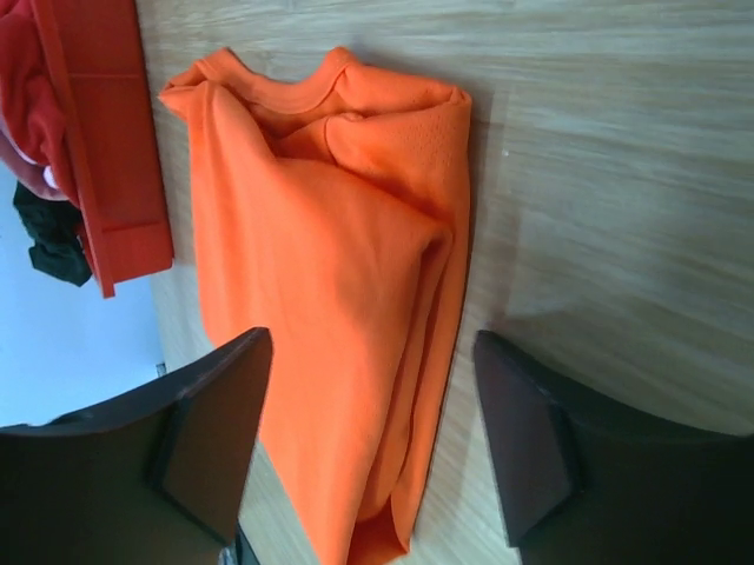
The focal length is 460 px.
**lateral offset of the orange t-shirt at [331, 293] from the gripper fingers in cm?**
left 1.4 cm

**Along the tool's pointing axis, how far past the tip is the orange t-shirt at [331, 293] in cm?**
roughly 1.9 cm

